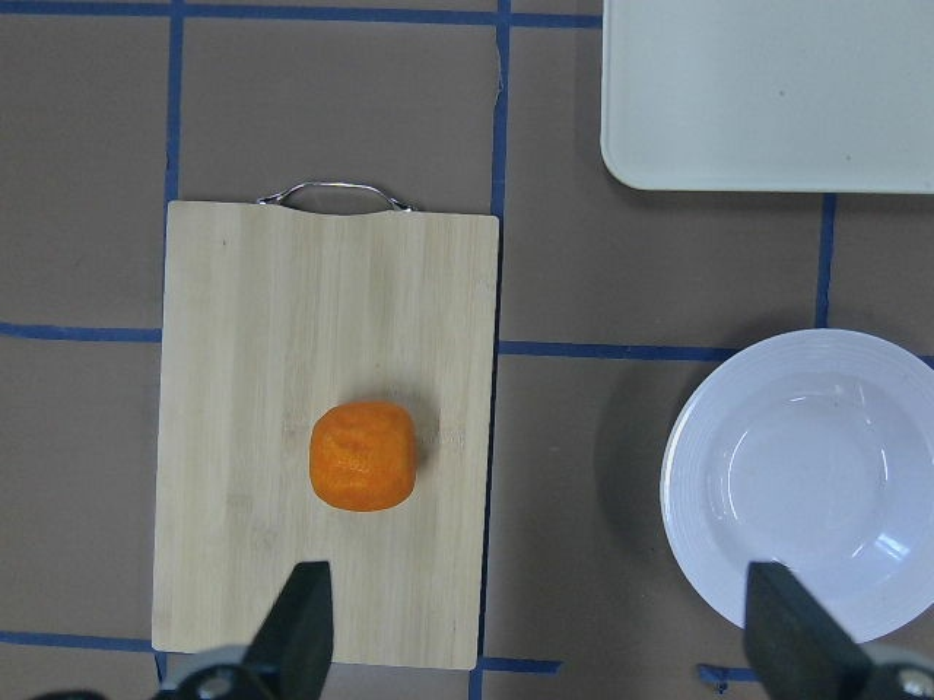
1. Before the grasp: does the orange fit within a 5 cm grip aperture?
No.
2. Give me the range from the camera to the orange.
43.6 cm.
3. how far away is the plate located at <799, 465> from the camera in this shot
49.6 cm.
